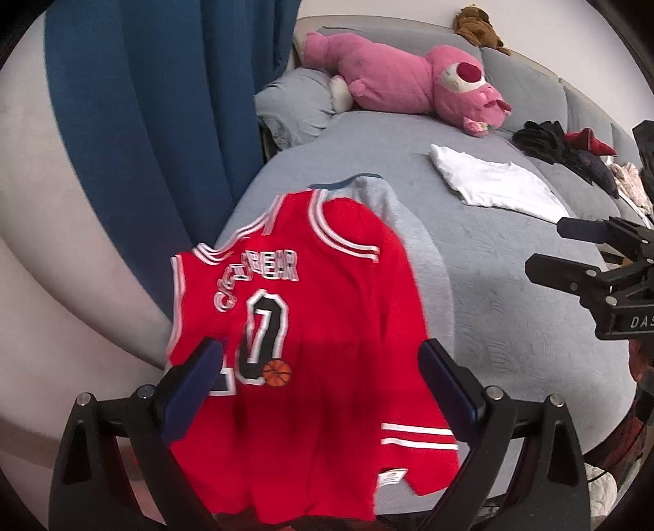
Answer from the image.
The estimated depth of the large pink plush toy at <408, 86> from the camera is 629 millimeters.
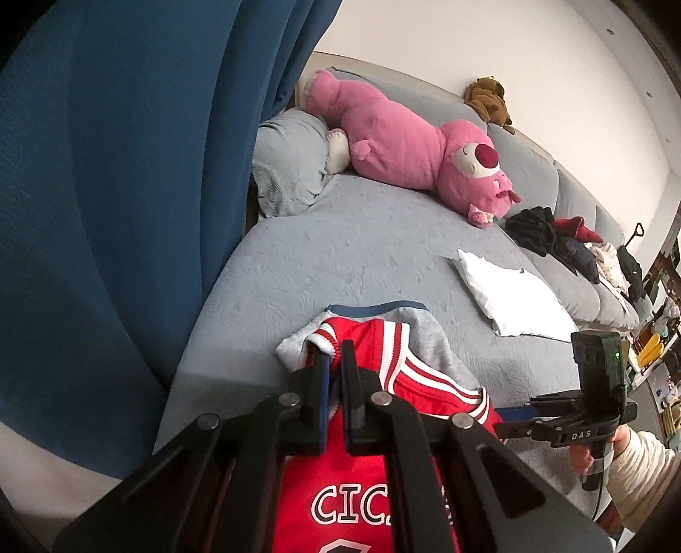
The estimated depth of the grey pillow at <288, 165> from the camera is 492 millimeters.
